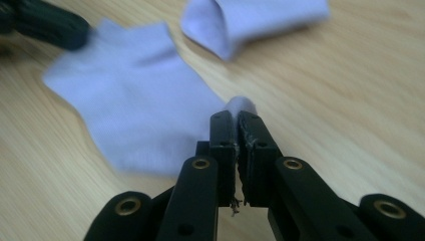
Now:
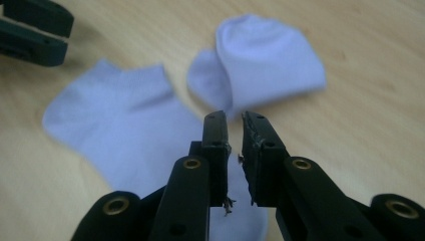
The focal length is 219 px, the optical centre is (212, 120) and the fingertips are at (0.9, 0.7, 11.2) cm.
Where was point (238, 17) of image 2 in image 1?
out of view
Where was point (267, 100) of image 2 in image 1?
[264, 30]
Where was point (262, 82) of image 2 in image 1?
[257, 13]
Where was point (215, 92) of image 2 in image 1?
[211, 36]
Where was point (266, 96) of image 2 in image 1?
[262, 25]
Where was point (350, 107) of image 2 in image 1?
[359, 39]
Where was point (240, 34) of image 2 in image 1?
out of view
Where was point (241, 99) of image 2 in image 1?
[237, 33]
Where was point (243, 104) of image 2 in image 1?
[239, 39]
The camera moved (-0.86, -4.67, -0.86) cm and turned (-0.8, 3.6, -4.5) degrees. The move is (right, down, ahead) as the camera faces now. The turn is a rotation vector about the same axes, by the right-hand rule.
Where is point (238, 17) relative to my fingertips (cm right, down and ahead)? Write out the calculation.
Match in image 1: out of view, so can't triangulate
Estimated depth ≈ 21.7 cm
Right of the camera = (x − centre x) × depth / focal length = (238 − 212) × 21.7 / 219 = 2.6 cm
Down from the camera = (y − centre y) × depth / focal length = (17 − 120) × 21.7 / 219 = -10.2 cm
Offset = (right, down, depth) − fingertips = (2.6, -10.2, 21.7) − (0.9, 0.7, 11.2) = (1.7, -10.9, 10.5) cm
Is that point where the fingertips would close? no
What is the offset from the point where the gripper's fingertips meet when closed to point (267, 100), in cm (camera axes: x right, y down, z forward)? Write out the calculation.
Match in image 1: (264, 30)
Lens distortion: small
Without the rotation = (264, 30) rotated by (0.8, -3.6, 4.5) degrees = (257, 31)
Shift in y = 31 − 100 = -69 px
Pixels from centre = 31 − 120 = -89 px
Depth = (focal length × move down − pixels from centre × move ahead) / shift = (219 × (-4.67) − (-89) × (-0.86)) / (-69) = (-1022.73 − 76.54) / (-69) = -1099.27 / (-69) = 15.9 cm
Right of the camera = (x − centre x) × depth / focal length = (267 − 212) × 15.9 / 219 = 4.0 cm
Down from the camera = (y − centre y) × depth / focal length = (100 − 120) × 15.9 / 219 = -1.5 cm
Offset = (right, down, depth) − fingertips = (4.0, -1.5, 15.9) − (0.9, 0.7, 11.2) = (3.1, -2.2, 4.7) cm
Is that point where the fingertips would close? no
